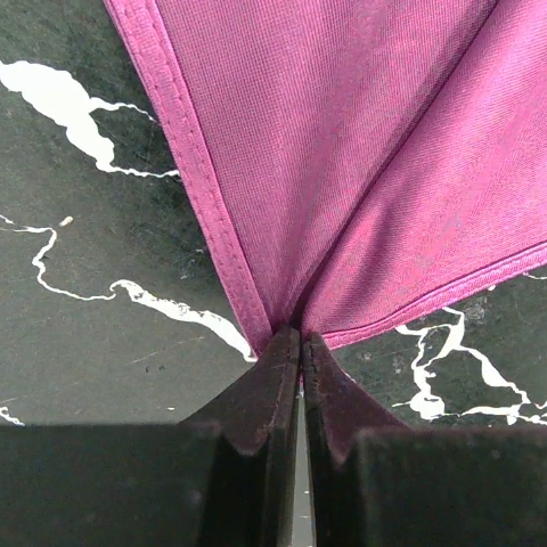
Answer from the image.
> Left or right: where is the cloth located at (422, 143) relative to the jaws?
right
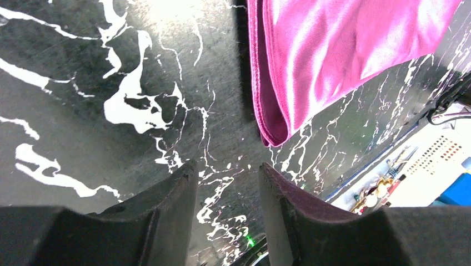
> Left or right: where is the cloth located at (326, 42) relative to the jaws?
right
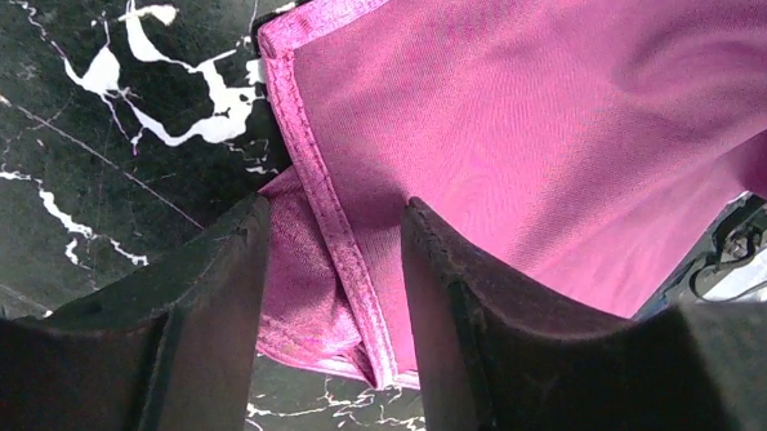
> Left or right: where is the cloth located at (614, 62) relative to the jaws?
right
